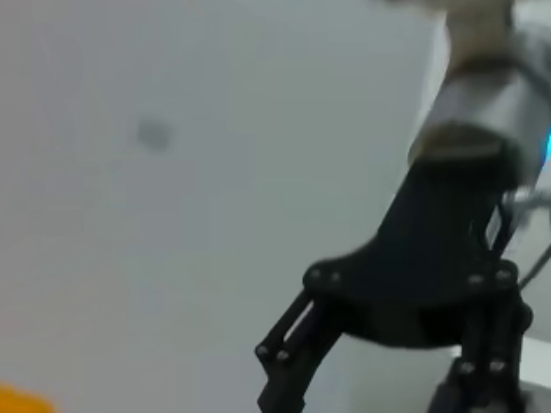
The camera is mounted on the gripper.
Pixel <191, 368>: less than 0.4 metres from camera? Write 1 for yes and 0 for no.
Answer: 0
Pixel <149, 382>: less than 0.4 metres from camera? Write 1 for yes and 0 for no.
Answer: 0
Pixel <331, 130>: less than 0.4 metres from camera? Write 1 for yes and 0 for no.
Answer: 0
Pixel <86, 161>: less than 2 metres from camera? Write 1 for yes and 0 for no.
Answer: 1
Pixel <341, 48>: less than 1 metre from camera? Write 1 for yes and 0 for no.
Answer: 1
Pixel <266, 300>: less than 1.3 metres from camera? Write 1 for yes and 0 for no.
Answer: 1
